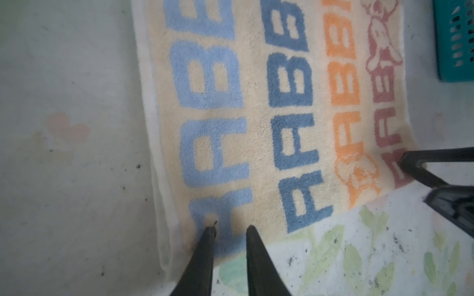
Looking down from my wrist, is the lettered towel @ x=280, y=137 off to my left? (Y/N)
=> N
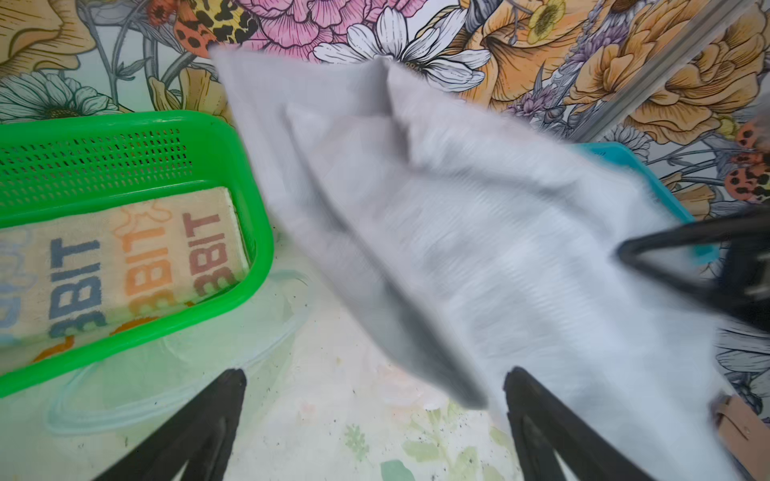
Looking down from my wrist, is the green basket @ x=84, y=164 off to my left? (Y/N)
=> Y
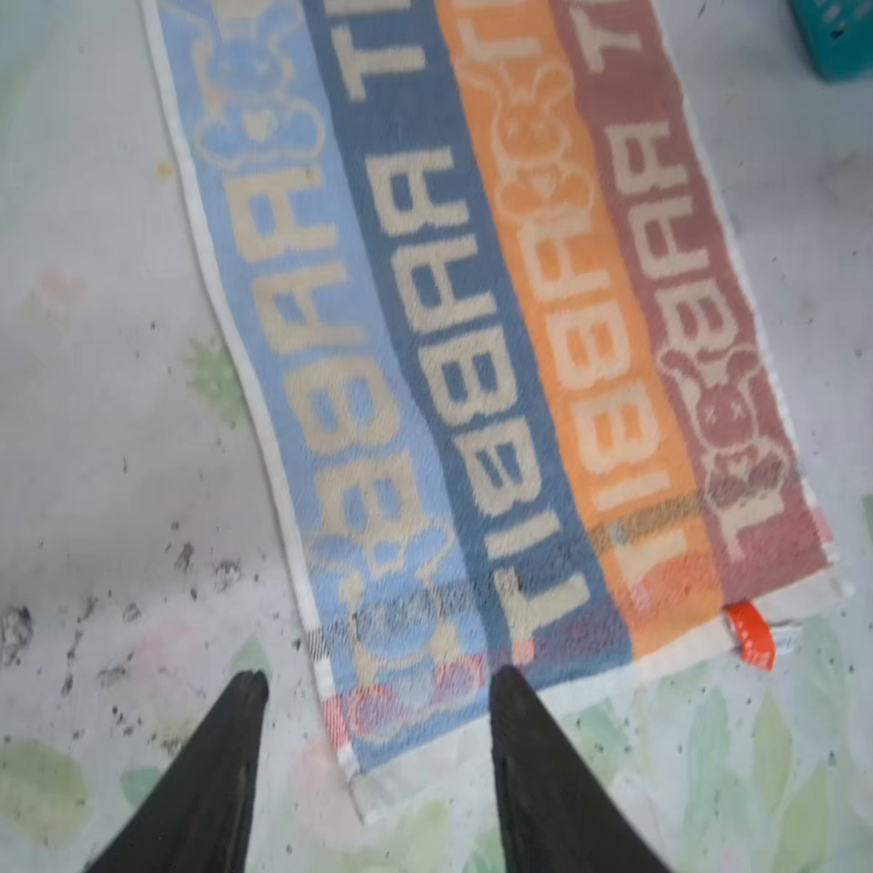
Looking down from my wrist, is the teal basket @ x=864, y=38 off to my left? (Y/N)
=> N
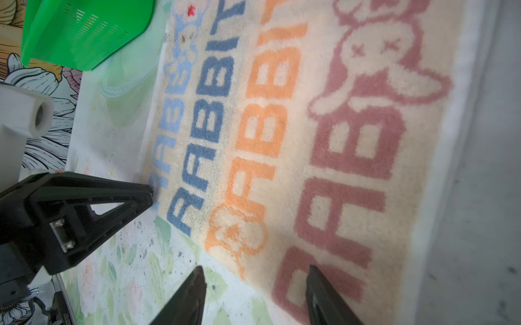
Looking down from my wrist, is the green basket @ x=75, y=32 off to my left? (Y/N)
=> Y
